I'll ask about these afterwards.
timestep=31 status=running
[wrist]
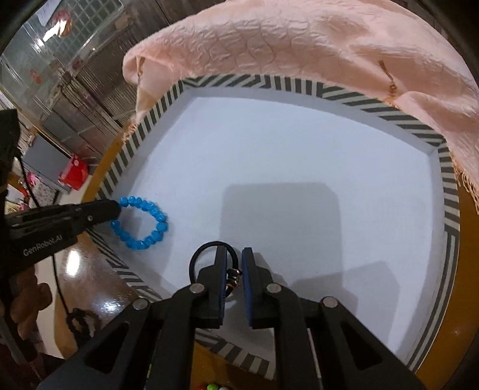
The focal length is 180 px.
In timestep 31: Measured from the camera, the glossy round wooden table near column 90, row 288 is 168 mm away.
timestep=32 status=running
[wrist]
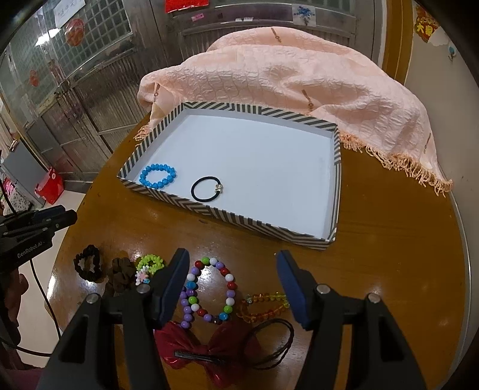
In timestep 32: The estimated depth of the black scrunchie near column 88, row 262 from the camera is 226 mm.
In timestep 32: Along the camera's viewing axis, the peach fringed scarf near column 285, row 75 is 317 mm out.
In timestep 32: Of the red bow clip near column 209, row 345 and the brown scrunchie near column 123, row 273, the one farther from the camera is the brown scrunchie.
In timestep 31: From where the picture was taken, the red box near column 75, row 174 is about 1698 mm away.
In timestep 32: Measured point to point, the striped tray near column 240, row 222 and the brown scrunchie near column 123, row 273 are 163 mm apart.
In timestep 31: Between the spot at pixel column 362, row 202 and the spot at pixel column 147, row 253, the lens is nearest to the spot at pixel column 362, row 202.
